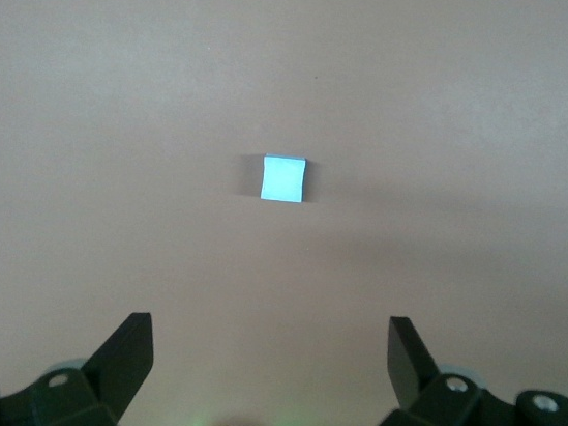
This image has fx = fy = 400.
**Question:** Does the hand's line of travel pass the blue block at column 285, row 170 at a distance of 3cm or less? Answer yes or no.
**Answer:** No

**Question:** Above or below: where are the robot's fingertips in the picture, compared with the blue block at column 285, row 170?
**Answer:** Below

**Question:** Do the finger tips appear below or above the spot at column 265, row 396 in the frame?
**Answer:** Above

